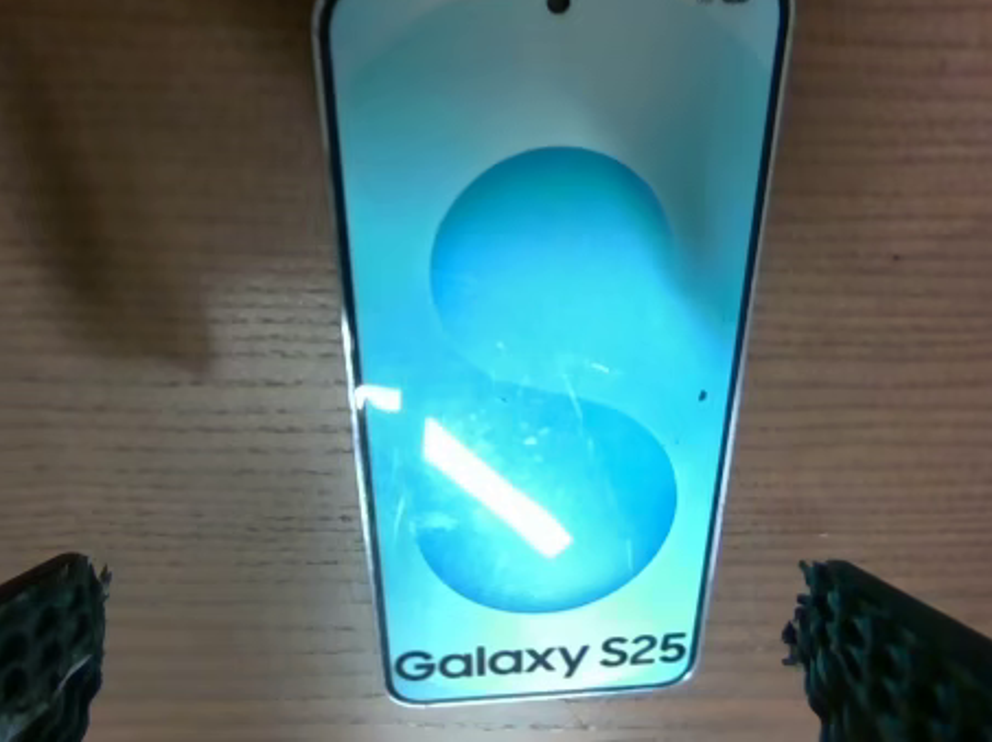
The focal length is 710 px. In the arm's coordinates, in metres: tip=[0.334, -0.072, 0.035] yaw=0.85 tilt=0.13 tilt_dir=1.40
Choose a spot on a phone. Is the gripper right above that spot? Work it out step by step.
Phone: at (552, 86)
Spot straight below the gripper: (422, 462)
Offset right in the image ≈ 0.019 m
Offset up in the image ≈ 0.063 m
Image right, in the arm's axes = (cos(yaw), sin(yaw)) = (cos(0.85), sin(0.85)) = (0.660, 0.751)
Image up, in the arm's axes = (-sin(yaw), cos(yaw)) = (-0.751, 0.660)
Move = offset right × image right + offset up × image up = 0.019 × (0.660, 0.751) + 0.063 × (-0.751, 0.660) = (-0.035, 0.056) m
New position = tip + move = (0.334, -0.072) + (-0.035, 0.056) = (0.299, -0.016) m
Distance to move = √((-0.035)² + 0.056²) = 0.066 m
Lined up (within 0.02 m)? 0.066 ≥ 0.02, so no
